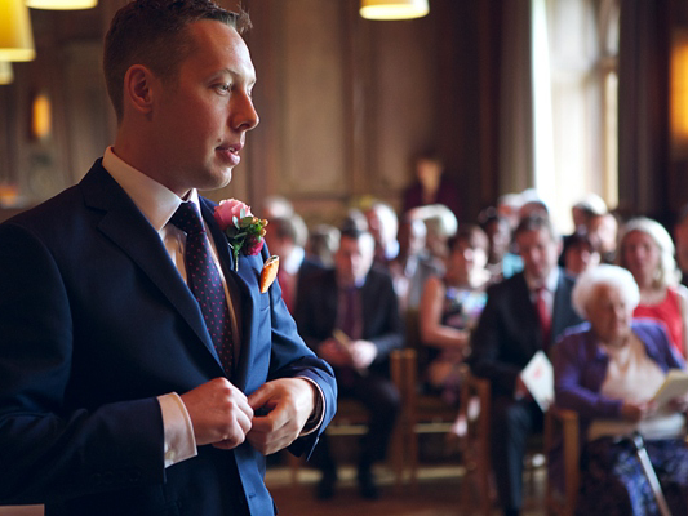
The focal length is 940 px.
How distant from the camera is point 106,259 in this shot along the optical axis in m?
1.28

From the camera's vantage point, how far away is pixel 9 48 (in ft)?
21.8

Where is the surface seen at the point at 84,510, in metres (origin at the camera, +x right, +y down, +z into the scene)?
(-0.35, 0.35, 1.28)

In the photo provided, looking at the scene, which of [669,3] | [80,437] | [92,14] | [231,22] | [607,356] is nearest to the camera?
[80,437]

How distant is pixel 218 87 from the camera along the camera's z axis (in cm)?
131

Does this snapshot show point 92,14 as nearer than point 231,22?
No

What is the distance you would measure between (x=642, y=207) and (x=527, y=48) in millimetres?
2471

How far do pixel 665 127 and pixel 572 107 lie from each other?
1.95 meters

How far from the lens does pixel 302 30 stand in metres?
10.8

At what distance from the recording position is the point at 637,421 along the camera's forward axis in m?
3.80

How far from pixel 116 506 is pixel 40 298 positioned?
305 mm

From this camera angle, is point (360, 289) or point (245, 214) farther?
point (360, 289)

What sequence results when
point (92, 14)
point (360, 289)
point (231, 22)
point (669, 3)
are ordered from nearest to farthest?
point (231, 22)
point (360, 289)
point (669, 3)
point (92, 14)

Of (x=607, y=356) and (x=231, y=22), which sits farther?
(x=607, y=356)

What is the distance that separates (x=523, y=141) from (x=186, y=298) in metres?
8.52

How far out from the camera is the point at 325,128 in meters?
10.9

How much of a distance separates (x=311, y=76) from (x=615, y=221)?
16.8ft

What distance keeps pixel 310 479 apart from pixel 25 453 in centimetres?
469

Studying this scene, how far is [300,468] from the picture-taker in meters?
5.72

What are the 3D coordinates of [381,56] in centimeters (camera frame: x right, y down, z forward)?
(43, -235, 1097)

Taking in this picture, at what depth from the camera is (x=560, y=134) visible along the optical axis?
945 centimetres

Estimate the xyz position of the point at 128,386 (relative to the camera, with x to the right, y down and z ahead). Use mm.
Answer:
(-290, 173, 1262)

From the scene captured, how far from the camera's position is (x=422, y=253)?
676 cm
